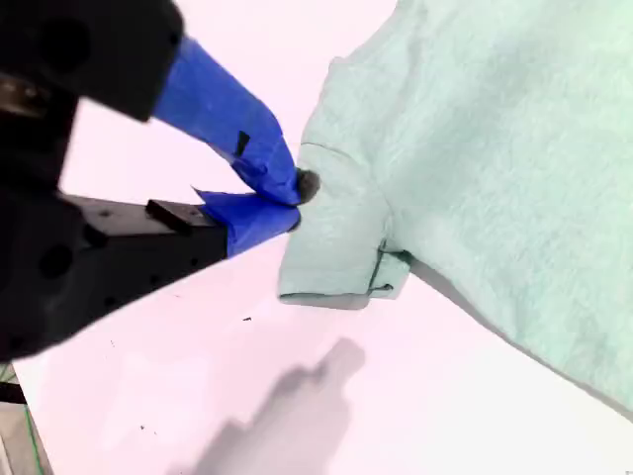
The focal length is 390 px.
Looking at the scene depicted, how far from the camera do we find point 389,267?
0.538ft

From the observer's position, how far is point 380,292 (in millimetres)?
165

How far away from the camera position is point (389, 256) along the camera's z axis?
0.164 meters
